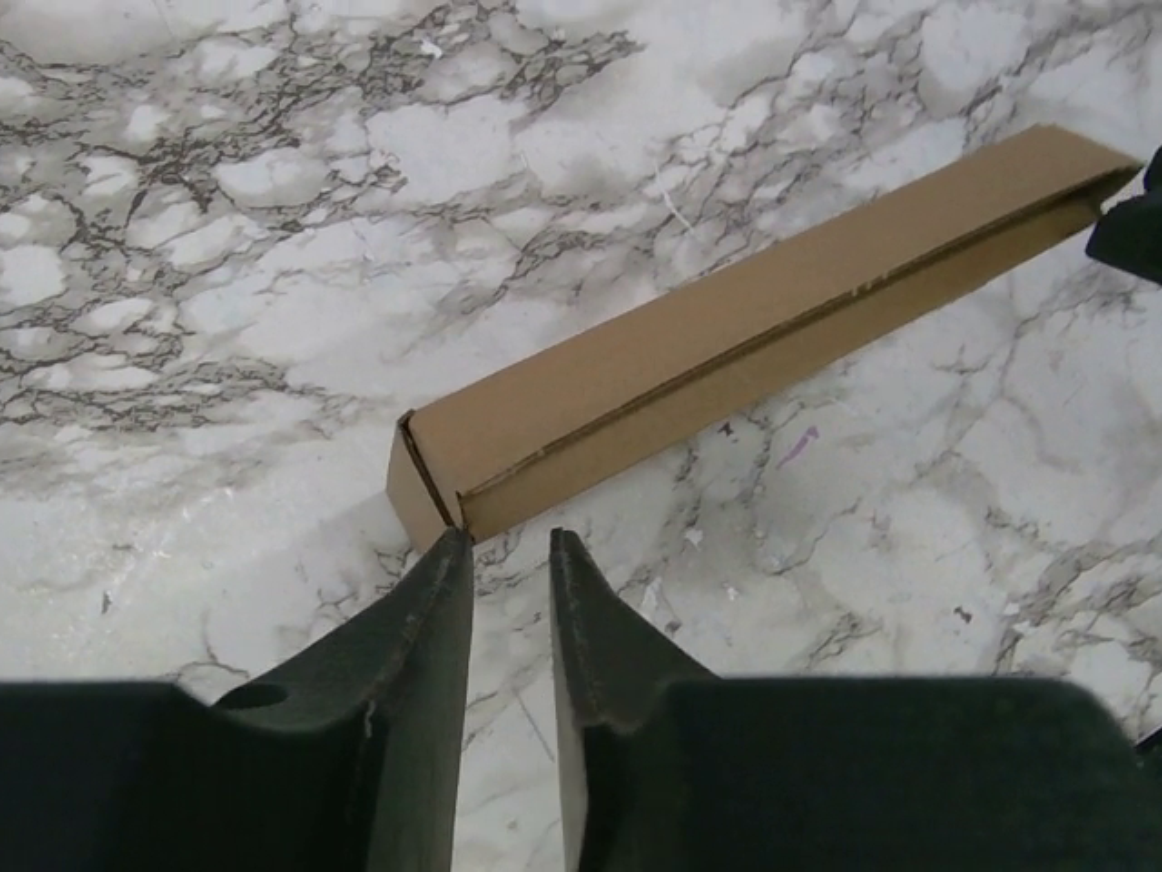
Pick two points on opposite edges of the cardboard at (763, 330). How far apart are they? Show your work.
Actual span ≈ 3.2 cm
Edges: (733, 265), (788, 384)
Span in pixels = √((788 - 733)² + (384 - 265)²) = 131 px
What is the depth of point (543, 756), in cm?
29.4
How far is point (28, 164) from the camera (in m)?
0.273
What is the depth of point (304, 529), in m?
0.283
